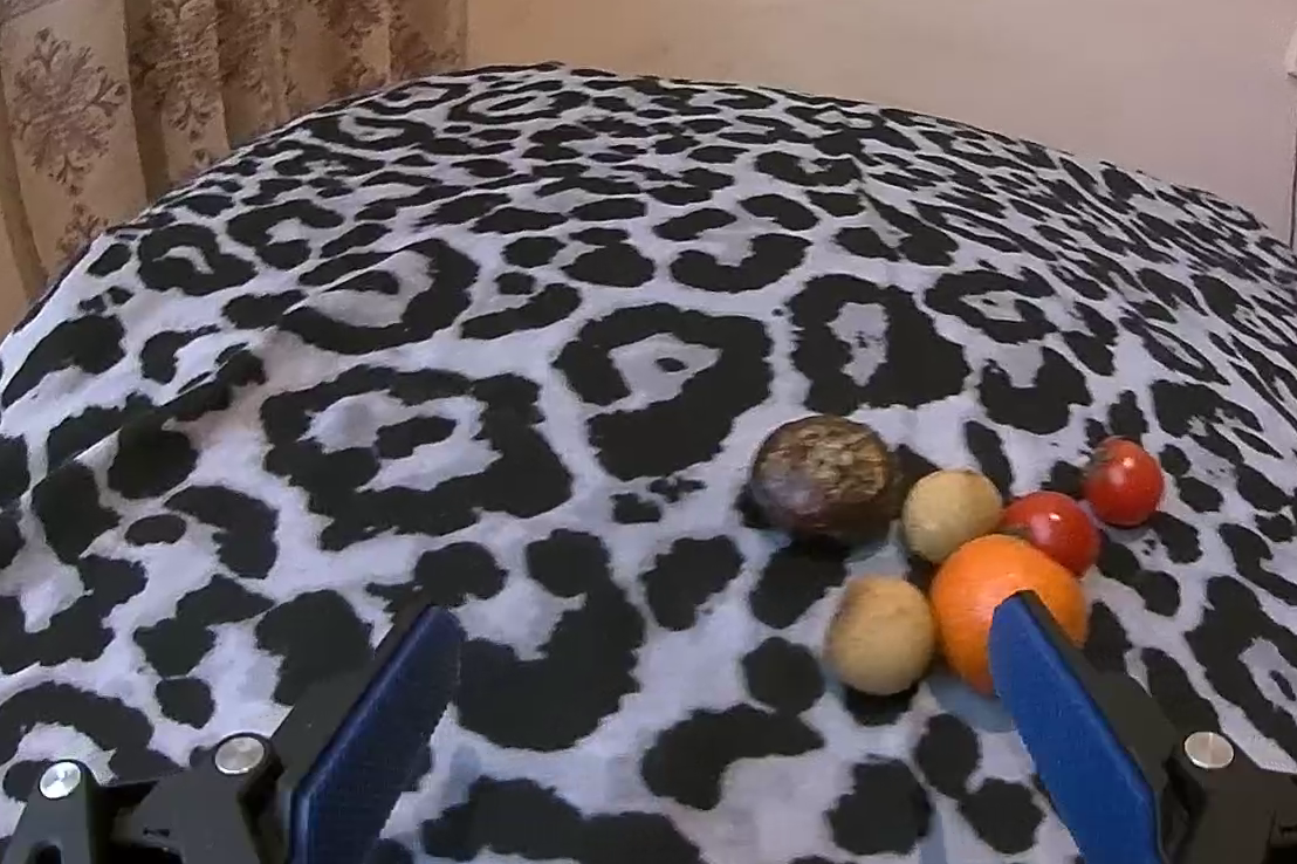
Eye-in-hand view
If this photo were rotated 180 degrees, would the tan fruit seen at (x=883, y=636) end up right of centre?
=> No
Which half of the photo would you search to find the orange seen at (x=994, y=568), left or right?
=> Right
